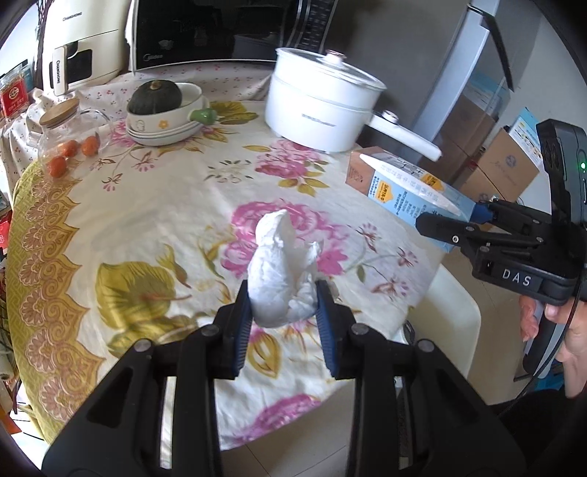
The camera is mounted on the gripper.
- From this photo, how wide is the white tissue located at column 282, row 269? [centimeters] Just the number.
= 3.6
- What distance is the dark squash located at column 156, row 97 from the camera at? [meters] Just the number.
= 0.281
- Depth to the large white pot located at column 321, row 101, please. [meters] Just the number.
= 0.338
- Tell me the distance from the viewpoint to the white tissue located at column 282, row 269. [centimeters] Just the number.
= 10.9
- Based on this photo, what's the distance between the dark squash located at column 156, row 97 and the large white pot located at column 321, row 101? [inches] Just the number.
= 11.1
